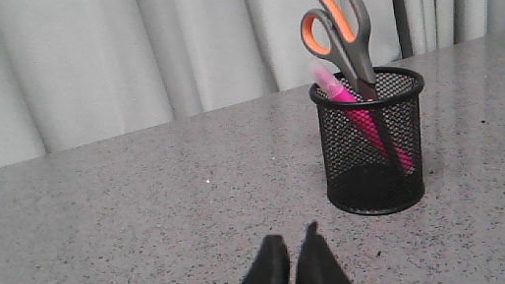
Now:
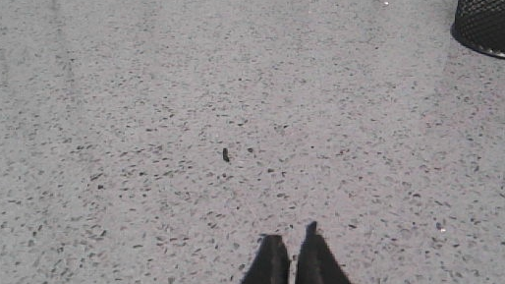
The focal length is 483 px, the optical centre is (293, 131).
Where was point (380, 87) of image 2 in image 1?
hidden
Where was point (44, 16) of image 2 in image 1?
out of view
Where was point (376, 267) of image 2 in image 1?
out of view
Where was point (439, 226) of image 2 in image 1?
out of view
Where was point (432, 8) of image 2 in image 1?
[311, 172]
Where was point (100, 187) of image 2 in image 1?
out of view
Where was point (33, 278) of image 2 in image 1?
out of view
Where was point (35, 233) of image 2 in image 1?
out of view
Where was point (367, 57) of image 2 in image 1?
hidden
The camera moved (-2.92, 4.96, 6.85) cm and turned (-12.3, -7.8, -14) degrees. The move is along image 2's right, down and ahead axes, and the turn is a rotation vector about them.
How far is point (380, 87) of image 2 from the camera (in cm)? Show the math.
Same point in image 1: hidden, so can't triangulate
Depth by eye ≈ 27.8 cm
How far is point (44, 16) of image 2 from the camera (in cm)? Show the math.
Same point in image 1: out of view, so can't triangulate
Depth by eye ≈ 36.7 cm
